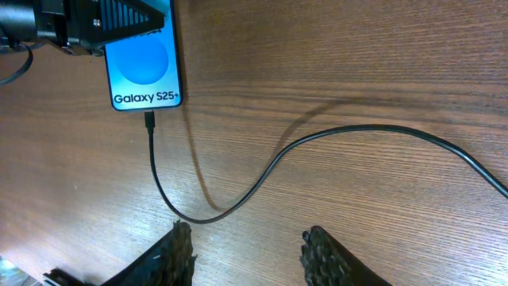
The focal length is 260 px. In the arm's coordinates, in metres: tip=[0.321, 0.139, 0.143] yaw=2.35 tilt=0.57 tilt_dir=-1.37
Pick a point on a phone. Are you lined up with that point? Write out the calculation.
Phone: pixel (141, 56)
Spot straight below the gripper: (334, 163)
Offset right in the picture ≈ -0.206 m
Offset up in the picture ≈ 0.103 m
Picture right, in the arm's axes = (cos(yaw), sin(yaw)) = (cos(2.35), sin(2.35)) = (-0.703, 0.711)
Picture up, in the arm's axes = (-sin(yaw), cos(yaw)) = (-0.711, -0.703)
Move = offset right · picture right + offset up · picture up = -0.206 · (-0.703, 0.711) + 0.103 · (-0.711, -0.703) = (0.072, -0.219) m
New position = tip + move = (0.321, 0.139) + (0.072, -0.219) = (0.393, -0.080) m
Distance to move = √(0.072² + (-0.219)²) = 0.231 m
Lined up (within 0.02 m)? 0.231 ≥ 0.02, so no
